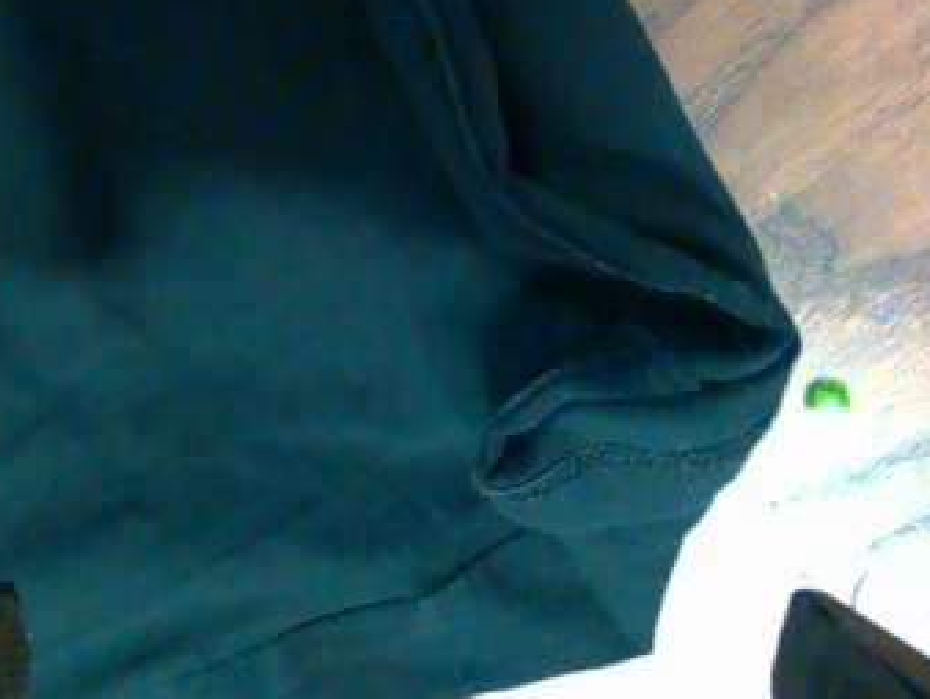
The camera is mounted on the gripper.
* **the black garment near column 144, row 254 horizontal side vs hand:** Left.
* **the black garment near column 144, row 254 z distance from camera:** 15 cm.
